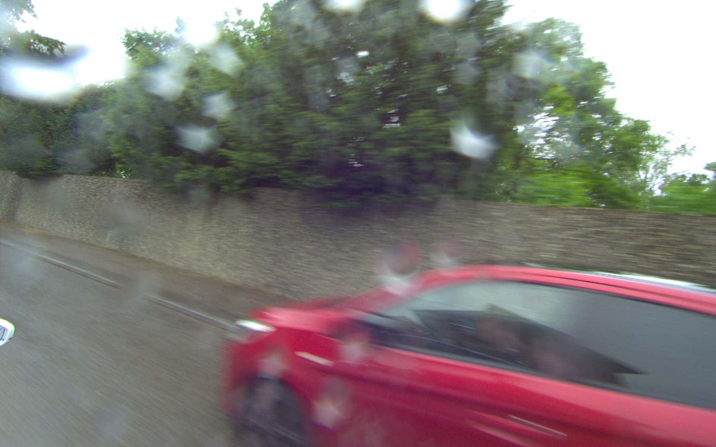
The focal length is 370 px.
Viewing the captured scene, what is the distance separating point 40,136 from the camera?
13.4m

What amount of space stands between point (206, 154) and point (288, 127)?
169 inches

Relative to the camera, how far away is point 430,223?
622cm

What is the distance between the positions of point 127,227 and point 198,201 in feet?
10.8

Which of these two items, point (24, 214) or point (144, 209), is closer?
point (144, 209)

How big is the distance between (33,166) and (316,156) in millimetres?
14266

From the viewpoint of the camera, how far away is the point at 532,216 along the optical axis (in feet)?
17.7

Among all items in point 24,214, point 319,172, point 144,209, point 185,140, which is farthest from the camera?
point 24,214

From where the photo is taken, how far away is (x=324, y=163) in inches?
260

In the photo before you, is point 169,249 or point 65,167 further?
point 65,167

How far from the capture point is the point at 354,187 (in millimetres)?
6359

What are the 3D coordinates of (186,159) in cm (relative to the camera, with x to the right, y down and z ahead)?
(-408, -167, 865)

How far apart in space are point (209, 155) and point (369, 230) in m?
5.22

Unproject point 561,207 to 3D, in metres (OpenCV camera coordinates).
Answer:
(3.28, -0.41, 5.98)

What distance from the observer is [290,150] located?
5879 mm

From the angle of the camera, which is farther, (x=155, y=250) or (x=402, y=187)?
(x=155, y=250)

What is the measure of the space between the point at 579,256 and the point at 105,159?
1689 cm

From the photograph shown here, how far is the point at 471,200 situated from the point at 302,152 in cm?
331

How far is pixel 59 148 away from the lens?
13.5m

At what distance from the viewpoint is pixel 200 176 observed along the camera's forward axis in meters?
8.49

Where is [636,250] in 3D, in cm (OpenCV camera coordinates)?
(356, 21, 472)

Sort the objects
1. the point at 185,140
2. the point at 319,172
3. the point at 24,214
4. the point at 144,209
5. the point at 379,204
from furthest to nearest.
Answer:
1. the point at 24,214
2. the point at 144,209
3. the point at 185,140
4. the point at 379,204
5. the point at 319,172

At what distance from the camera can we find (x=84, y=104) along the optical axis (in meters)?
13.9
